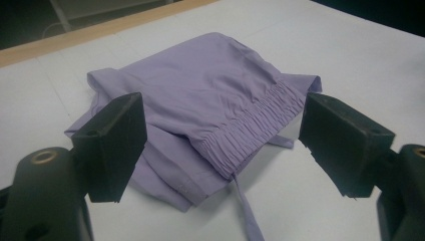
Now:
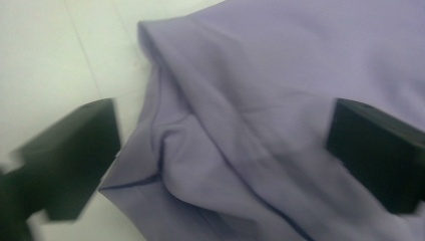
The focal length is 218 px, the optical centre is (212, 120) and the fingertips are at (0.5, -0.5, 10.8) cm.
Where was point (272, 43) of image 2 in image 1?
[156, 73]
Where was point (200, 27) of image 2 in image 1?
[121, 72]
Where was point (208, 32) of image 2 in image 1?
[123, 74]
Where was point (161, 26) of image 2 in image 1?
[99, 72]
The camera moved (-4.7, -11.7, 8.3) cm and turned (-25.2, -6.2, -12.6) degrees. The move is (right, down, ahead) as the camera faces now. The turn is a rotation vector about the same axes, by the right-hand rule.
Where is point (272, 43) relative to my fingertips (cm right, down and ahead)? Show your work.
Same point in image 1: (156, 73)
Lens distortion: small
With the camera's turn undone = (156, 73) rotated by (25.2, 6.2, 12.6) degrees = (197, -55)
Disparity in y = -55 − 43 = -98 px
Pixels from centre = -55 − 120 = -175 px
Depth = (focal length × move down − pixels from centre × move ahead) / disparity = (218 × (-11.7) − (-175) × 8.3) / (-98) = (-2550.6 − (-1452.5)) / (-98) = -1098.1 / (-98) = 11.2 cm
Right of the camera = (x − centre x) × depth / focal length = (272 − 212) × 11.2 / 218 = 3.1 cm
Down from the camera = (y − centre y) × depth / focal length = (43 − 120) × 11.2 / 218 = -4.0 cm
From the fingertips = (right, down, depth) − fingertips = (3.1, -4.0, 11.2) − (0.5, -0.5, 10.8) = (2.6, -3.5, 0.4) cm
Between the fingers? no
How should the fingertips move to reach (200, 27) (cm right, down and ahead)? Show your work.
Same point in image 1: (121, 72)
Lens distortion: small
With the camera's turn undone = (121, 72) rotated by (25.2, 6.2, 12.6) degrees = (156, -65)
Disparity in y = -65 − 27 = -92 px
Pixels from centre = -65 − 120 = -185 px
Depth = (focal length × move down − pixels from centre × move ahead) / disparity = (218 × (-11.7) − (-185) × 8.3) / (-92) = (-2550.6 − (-1535.5)) / (-92) = -1015.1 / (-92) = 11.0 cm
Right of the camera = (x − centre x) × depth / focal length = (200 − 212) × 11.0 / 218 = -0.6 cm
Down from the camera = (y − centre y) × depth / focal length = (27 − 120) × 11.0 / 218 = -4.7 cm
From the fingertips = (right, down, depth) − fingertips = (-0.6, -4.7, 11.0) − (0.5, -0.5, 10.8) = (-1.1, -4.2, 0.2) cm
Between the fingers? no
